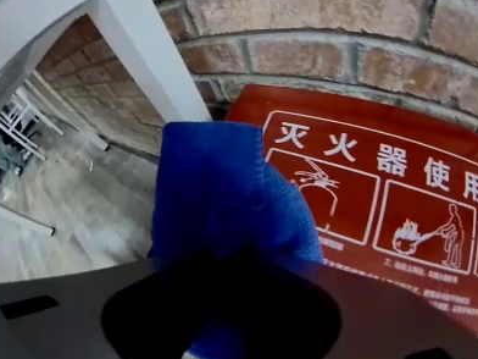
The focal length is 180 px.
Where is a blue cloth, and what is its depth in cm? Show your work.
Location: (222, 202)
Edge pixels: (156, 192), (299, 192)
Apparent size = 299 - 156 = 143 px
Actual size ≈ 9.2 cm
Distance = focal length × actual size / apparent size = 180 × 9.2 / 143 = 11.6 cm
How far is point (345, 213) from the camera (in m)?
0.102
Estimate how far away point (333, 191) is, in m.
0.111
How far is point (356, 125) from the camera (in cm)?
12.5
